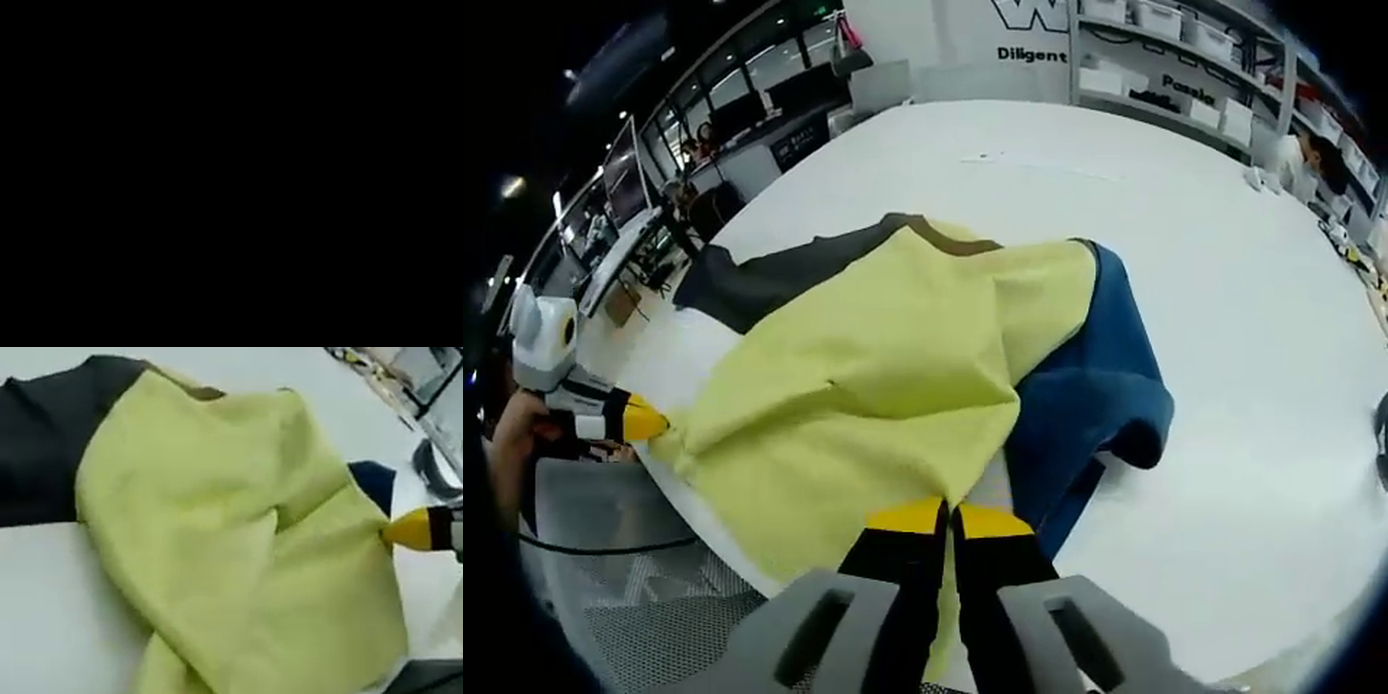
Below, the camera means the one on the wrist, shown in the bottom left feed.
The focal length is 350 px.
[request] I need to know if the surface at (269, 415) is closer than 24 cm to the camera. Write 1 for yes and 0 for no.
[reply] 0
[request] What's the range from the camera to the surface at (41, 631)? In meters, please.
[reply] I'd estimate 0.139 m.
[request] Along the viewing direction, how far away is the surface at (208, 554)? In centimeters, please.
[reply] Approximately 20.3 cm.
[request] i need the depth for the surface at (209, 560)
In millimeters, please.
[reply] About 199 mm from the camera.
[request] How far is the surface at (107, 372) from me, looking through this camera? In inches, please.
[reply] It's about 11.3 in away.
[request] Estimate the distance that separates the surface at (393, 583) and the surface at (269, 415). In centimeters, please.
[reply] approx 19.3 cm
